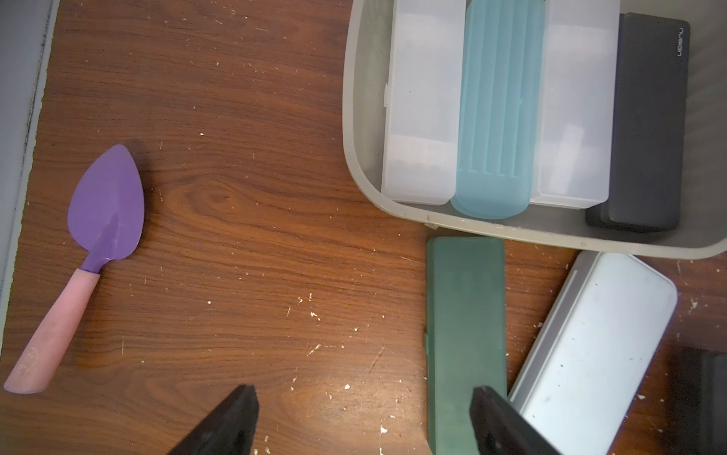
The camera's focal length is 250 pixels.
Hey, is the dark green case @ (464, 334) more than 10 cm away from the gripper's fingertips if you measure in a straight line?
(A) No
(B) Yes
B
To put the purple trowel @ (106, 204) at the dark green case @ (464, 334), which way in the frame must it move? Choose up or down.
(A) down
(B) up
A
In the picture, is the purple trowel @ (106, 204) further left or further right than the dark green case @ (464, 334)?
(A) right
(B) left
B
